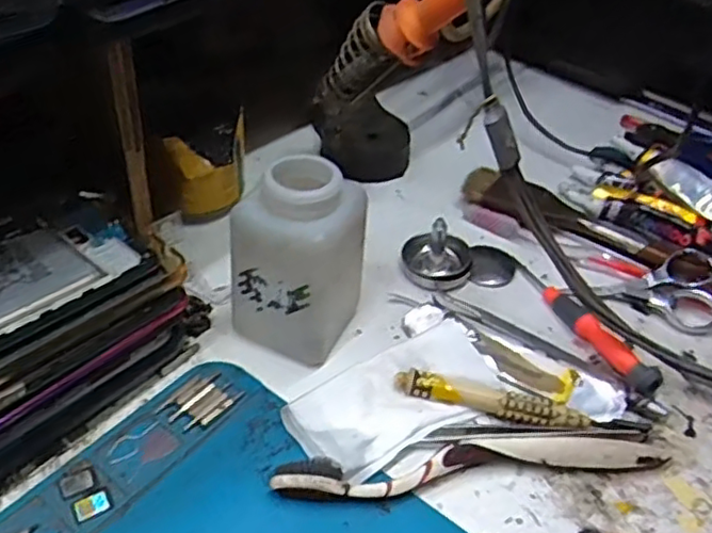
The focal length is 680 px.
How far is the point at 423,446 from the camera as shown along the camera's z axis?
30.9 centimetres

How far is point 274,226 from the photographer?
30.0 cm

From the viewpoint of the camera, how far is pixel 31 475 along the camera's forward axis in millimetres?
286

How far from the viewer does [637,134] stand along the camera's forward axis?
0.545 m

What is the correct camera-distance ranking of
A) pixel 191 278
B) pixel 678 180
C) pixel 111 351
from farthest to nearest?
pixel 678 180
pixel 191 278
pixel 111 351

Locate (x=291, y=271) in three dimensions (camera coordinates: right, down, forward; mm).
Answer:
(-29, 2, 305)

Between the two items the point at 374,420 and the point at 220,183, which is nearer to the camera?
the point at 374,420

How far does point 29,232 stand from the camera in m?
0.284

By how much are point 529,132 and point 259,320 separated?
0.948 feet

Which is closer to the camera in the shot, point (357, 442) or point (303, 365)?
point (357, 442)

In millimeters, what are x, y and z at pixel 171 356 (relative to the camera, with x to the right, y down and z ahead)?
(-91, 44, 333)

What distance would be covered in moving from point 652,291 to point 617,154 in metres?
0.142

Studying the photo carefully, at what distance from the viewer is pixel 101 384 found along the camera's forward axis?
299mm

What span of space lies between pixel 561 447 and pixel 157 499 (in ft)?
0.577

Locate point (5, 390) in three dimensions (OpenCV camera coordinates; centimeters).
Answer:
(-13.0, 4.6, 25.1)

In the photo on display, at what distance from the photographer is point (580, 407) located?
0.334 meters

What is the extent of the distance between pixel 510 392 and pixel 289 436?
107mm

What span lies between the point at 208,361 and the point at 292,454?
0.068 metres

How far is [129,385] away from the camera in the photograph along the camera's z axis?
32.1cm

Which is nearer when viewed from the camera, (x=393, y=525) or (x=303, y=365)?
(x=393, y=525)

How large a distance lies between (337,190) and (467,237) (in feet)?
0.515

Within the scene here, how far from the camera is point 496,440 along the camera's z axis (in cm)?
30.5

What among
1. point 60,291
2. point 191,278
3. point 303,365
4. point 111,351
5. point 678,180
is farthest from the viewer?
point 678,180
